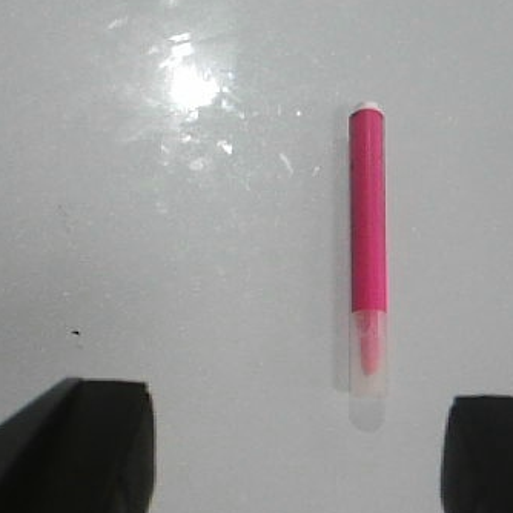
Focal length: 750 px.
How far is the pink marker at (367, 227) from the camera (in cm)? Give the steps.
Physical span ≈ 12.9 cm
Edges: (367, 103), (369, 395)
Apparent span = √((369 - 367)² + (395 - 103)²) = 292 px
Distance from the camera = focal length · physical span / apparent span = 750 · 12.9 / 292 = 33.1 cm
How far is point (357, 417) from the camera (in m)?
0.313
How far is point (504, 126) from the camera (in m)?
0.360
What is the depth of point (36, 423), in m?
0.099
